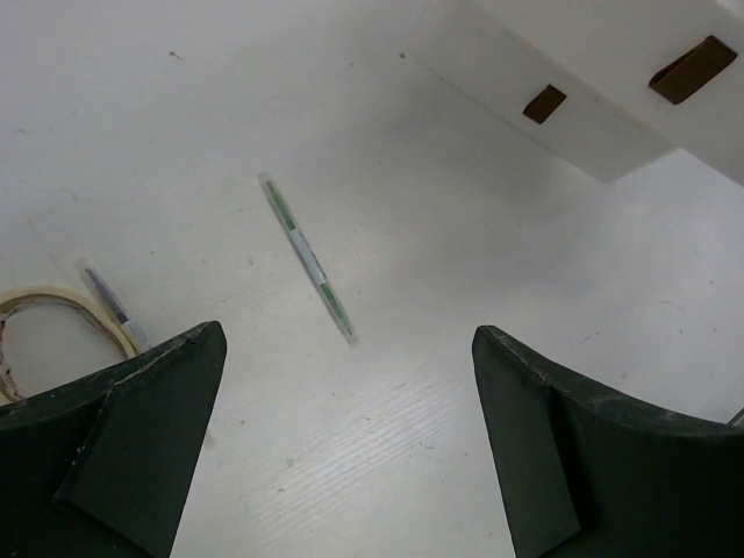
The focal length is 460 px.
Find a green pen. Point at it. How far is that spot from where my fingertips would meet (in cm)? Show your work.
Where the fingertips would meet: at (346, 334), depth ≈ 14.9 cm
Green pen: at (309, 259), depth ≈ 35.7 cm
Forward = object depth − fingertip depth = 35.7 − 14.9 = 20.8 cm
Right of the fingertips ≈ -3.6 cm
Down from the fingertips ≈ -3.5 cm
Straight-line distance = √(forward² + right² + down²) = √(20.8² + (-3.6)² + (-3.5)²) = 21.4 cm
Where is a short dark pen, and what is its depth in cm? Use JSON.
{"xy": [113, 305], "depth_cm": 30.8}
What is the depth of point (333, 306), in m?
0.361
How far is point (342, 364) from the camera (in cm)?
35.4
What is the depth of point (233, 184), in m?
0.356
